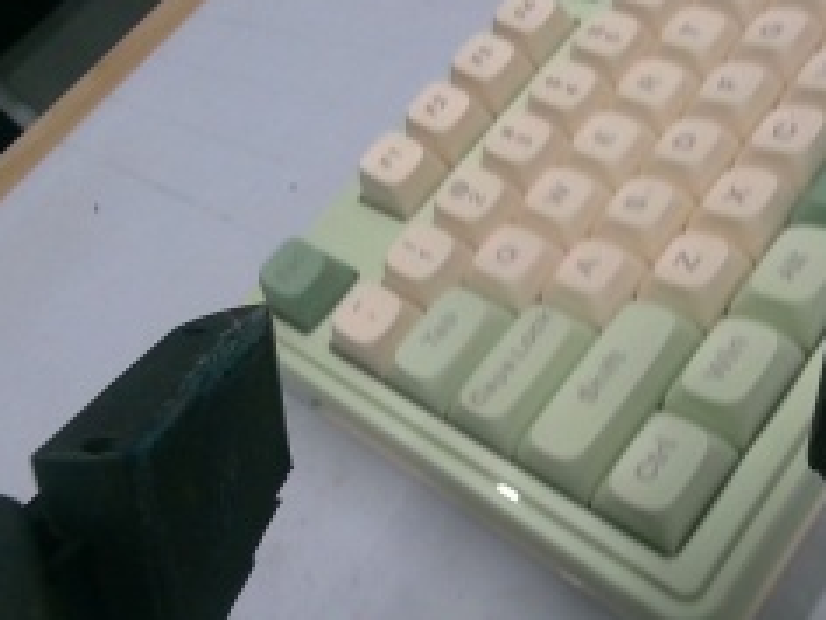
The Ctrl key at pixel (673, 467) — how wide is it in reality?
1.7 cm
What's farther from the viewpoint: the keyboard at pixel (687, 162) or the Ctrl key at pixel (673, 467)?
The keyboard
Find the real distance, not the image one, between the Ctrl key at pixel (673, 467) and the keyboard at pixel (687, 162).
7.2 cm
